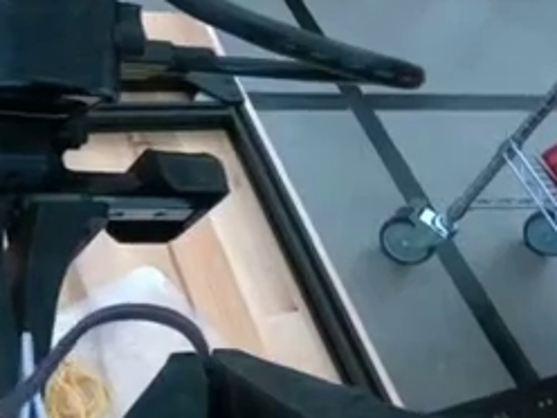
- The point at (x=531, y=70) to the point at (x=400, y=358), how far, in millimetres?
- Roughly 1413 millimetres.
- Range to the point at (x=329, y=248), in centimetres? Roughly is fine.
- Roughly 170 centimetres.
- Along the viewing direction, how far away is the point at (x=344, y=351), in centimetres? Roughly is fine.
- Roughly 57 centimetres.
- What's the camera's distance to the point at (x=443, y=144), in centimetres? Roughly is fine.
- Roughly 215 centimetres.
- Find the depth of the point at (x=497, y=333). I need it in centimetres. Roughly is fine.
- Roughly 172 centimetres.
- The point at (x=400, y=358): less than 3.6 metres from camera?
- Yes.
